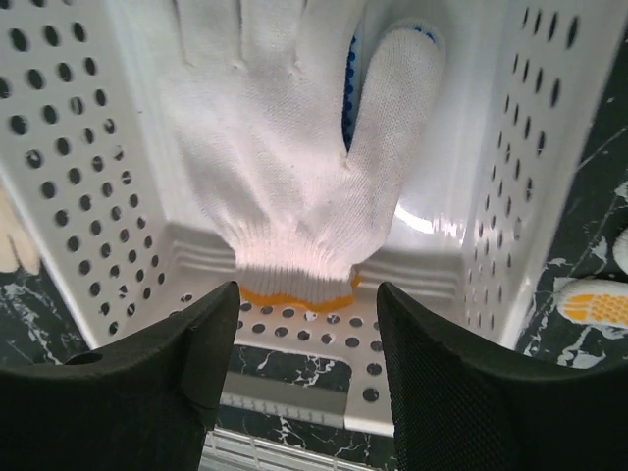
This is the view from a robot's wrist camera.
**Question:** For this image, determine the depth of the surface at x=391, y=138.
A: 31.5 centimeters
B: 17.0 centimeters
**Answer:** B

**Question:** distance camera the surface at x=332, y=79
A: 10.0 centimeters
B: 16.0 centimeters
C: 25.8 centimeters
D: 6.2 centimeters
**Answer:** B

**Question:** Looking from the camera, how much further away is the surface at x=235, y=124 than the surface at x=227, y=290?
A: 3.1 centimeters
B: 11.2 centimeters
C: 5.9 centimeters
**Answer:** C

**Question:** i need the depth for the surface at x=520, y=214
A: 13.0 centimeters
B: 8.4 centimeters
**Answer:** A

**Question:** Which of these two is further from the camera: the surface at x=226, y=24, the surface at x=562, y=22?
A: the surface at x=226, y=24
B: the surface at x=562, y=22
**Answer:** A

